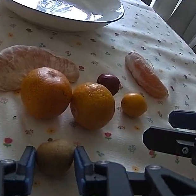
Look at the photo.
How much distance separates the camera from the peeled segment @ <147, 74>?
Estimated at 27.2 centimetres.
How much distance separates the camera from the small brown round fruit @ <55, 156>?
Estimated at 15.4 centimetres.
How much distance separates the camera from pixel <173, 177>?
Estimated at 8.8 centimetres.
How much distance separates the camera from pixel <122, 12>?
Estimated at 33.0 centimetres.
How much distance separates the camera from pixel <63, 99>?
Estimated at 18.3 centimetres.
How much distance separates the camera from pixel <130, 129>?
Estimated at 22.5 centimetres.
